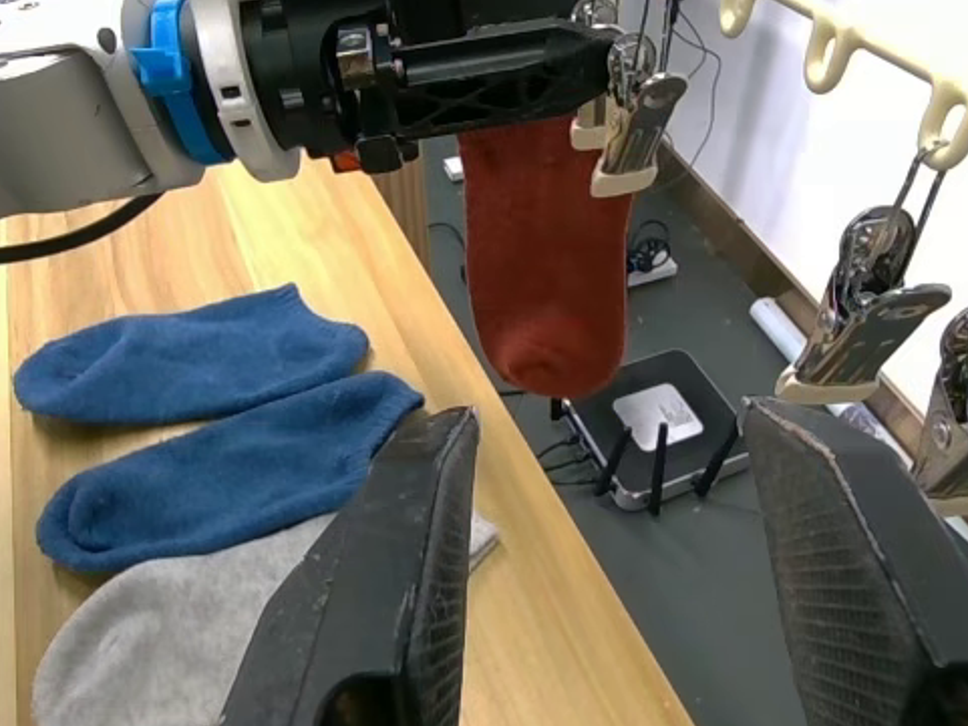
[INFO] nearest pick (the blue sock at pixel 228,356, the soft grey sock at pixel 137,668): the soft grey sock
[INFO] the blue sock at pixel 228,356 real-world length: 7 inches
